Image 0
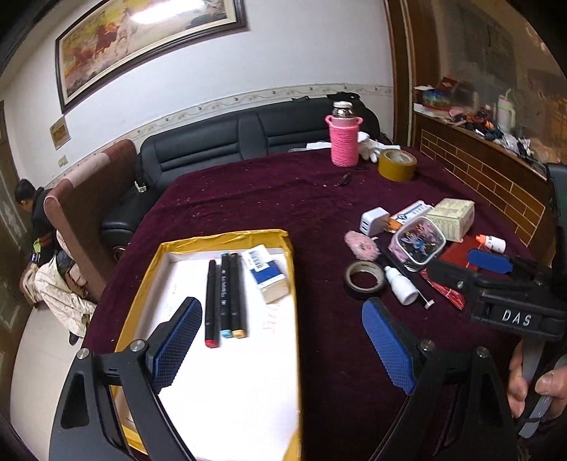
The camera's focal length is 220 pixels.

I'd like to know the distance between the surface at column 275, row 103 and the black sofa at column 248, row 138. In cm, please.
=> 42.8 cm
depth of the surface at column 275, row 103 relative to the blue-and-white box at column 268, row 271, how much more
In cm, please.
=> 119.5 cm
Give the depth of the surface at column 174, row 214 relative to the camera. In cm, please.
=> 49.4 cm
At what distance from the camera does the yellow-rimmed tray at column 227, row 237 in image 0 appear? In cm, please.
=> 33.7 cm
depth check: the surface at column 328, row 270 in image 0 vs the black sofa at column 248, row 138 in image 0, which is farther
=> the black sofa at column 248, row 138 in image 0
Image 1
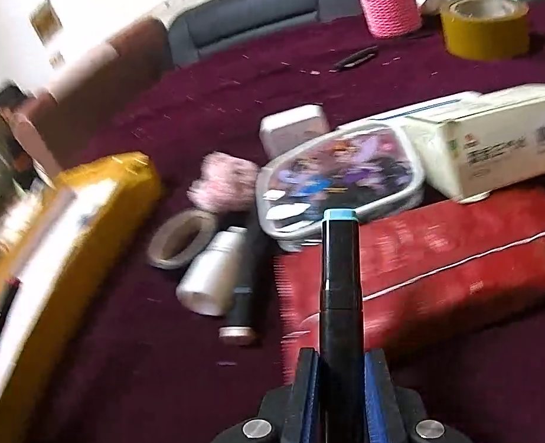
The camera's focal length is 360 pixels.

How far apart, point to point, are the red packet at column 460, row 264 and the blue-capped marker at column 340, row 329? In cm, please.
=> 7.7 cm
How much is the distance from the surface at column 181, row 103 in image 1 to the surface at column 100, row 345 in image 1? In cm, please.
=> 45.8 cm
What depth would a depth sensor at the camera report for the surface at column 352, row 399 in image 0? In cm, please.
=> 17.0 cm
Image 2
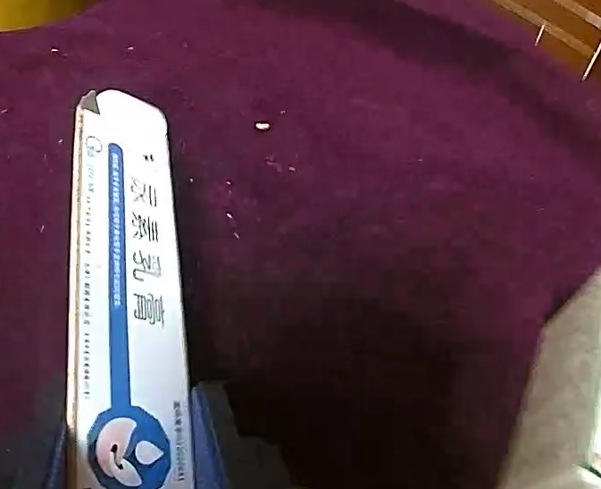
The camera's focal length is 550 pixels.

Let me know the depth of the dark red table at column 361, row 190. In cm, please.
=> 19.7 cm
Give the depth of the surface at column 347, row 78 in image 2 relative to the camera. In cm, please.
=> 23.4 cm
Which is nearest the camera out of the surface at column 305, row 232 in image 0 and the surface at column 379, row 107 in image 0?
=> the surface at column 305, row 232 in image 0
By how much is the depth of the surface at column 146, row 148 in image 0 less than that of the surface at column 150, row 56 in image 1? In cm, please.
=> 41.7 cm
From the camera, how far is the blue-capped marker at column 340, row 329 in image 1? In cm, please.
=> 11.6 cm
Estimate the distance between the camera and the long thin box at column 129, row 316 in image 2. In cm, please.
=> 12.0 cm
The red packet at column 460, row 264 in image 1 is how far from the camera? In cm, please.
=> 15.3 cm
